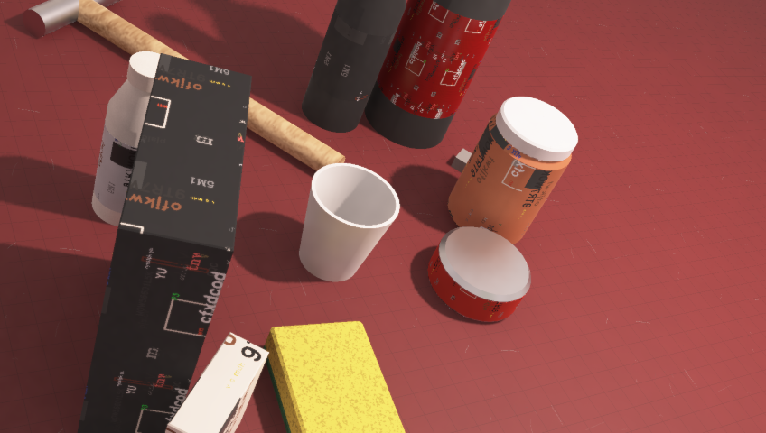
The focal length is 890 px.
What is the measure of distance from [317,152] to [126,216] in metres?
0.37

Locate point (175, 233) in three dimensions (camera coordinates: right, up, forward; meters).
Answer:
(-0.103, -0.008, 0.438)

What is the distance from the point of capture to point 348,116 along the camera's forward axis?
0.86m

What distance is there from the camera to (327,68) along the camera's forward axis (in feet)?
2.71

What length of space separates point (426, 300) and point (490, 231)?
0.09 metres

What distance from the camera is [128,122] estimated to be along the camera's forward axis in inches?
24.50

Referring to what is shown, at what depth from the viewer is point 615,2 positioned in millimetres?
1326

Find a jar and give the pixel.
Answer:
[513, 168]

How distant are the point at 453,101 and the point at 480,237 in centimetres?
16.1

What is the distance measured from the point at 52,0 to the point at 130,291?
467 mm

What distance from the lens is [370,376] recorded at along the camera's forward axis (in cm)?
63.0

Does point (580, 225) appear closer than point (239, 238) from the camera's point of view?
No

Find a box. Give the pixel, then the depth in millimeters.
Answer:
[169,247], 440 millimeters

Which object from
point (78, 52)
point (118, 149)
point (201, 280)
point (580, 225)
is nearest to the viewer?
point (201, 280)

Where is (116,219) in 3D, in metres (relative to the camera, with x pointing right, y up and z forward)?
(-0.206, -0.002, 0.682)

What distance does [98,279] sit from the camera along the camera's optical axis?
0.65m

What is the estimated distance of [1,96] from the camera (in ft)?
2.44

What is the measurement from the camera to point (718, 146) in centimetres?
111.0

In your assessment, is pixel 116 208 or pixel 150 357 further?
pixel 116 208
